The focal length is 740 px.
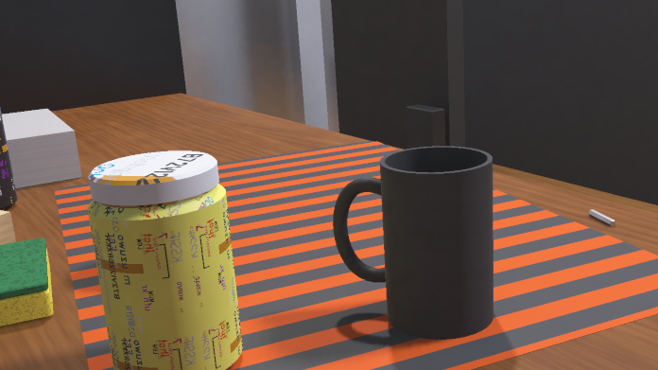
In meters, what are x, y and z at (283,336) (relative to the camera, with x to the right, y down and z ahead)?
(-0.029, 0.098, 0.479)

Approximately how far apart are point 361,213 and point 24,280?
308 millimetres

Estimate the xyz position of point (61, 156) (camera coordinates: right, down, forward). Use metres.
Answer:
(-0.323, -0.034, 0.909)

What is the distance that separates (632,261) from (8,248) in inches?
19.26

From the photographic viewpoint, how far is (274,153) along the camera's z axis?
98.3cm

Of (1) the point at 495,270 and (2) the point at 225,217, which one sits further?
(1) the point at 495,270

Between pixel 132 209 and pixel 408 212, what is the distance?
0.522 ft

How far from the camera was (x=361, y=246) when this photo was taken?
0.626 metres

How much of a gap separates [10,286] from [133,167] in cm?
17.4

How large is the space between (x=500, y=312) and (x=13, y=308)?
334 mm

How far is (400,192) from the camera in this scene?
0.444 meters

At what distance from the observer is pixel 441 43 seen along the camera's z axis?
2061mm

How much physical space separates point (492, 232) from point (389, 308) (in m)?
0.083

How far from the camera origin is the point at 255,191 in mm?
812

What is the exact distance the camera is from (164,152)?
0.449 m

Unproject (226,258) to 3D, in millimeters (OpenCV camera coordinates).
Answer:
(-58, 42, 425)

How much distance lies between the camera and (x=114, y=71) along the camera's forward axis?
1508 millimetres

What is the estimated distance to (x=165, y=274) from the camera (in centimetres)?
39.9

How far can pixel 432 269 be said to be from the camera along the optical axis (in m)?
0.447
